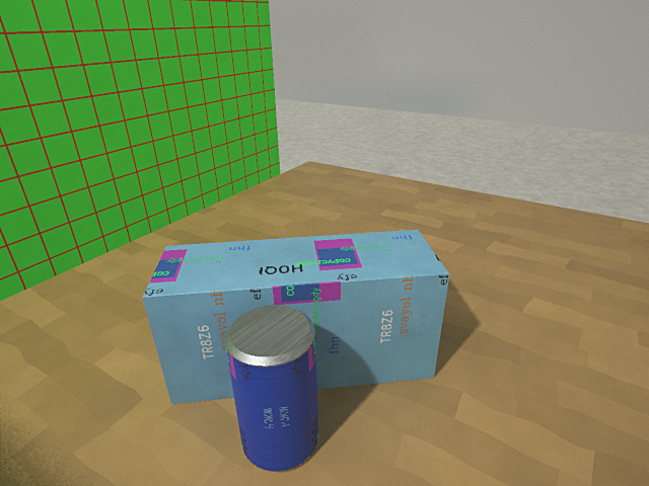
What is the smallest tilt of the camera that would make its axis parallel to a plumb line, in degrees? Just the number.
62
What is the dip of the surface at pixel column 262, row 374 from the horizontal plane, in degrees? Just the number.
90
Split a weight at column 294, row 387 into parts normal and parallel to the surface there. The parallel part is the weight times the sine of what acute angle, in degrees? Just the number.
90
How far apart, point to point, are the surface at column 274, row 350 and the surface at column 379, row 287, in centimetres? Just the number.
12
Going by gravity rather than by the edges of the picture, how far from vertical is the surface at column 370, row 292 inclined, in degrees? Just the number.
0
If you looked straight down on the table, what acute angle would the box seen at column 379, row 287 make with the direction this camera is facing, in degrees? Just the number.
84
